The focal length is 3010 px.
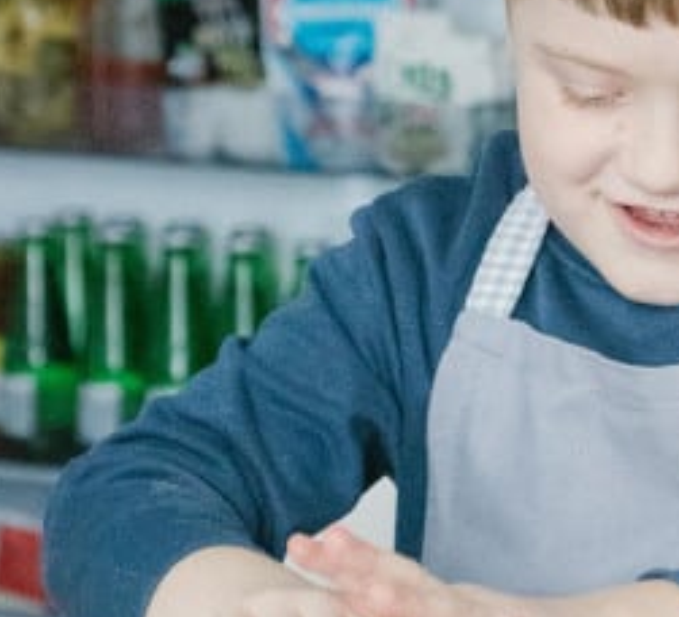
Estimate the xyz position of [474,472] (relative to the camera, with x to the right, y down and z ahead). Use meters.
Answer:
(0.07, 0.08, 1.48)

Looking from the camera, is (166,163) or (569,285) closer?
(569,285)

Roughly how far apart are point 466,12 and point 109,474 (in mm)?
1820

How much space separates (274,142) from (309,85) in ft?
0.25

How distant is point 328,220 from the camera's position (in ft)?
10.9

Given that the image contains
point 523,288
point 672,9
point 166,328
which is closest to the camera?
point 672,9

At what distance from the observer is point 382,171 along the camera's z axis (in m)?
3.05

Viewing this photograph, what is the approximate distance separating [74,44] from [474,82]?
0.51 metres

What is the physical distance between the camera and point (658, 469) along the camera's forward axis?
1.44m

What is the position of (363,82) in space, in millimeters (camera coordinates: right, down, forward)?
(25, -233, 3106)

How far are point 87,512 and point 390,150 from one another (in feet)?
5.56

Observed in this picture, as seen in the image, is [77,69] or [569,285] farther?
[77,69]

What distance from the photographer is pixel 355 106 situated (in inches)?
122

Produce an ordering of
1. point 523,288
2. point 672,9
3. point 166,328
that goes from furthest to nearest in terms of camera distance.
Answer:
1. point 166,328
2. point 523,288
3. point 672,9

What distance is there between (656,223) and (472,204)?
0.64 feet

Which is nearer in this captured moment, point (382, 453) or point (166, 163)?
point (382, 453)

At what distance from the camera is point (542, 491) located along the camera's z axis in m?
1.46

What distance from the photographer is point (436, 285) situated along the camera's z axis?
4.97ft

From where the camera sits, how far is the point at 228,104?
320 cm

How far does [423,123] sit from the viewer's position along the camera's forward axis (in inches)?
120

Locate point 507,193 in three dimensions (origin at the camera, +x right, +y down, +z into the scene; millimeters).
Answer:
(86, -59, 1541)

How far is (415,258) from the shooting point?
5.01ft

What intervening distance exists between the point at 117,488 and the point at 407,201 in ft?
0.79
